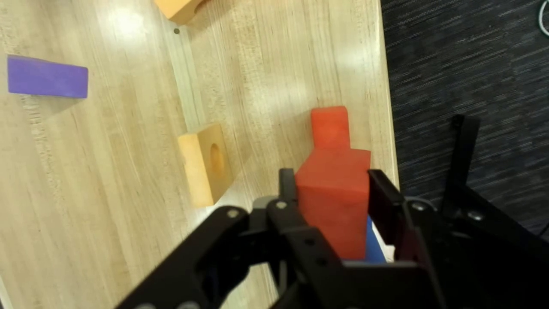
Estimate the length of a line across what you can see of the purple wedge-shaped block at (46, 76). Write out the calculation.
Actual size ≈ 3.9 cm
Endpoints: (45, 96), (48, 61)
Apparent size = √((48 − 45)² + (96 − 61)²) = 35 px
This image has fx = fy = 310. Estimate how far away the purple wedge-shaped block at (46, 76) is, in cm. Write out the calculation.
Depth = focal length × actual size / apparent size = 310 × 3.9 / 35 = 34.5 cm
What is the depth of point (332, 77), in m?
0.344
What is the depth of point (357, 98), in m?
0.345
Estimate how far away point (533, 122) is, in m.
1.231
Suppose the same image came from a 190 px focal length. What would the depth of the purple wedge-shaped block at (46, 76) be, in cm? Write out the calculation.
Depth = focal length × actual size / apparent size = 190 × 3.9 / 35 = 21.2 cm
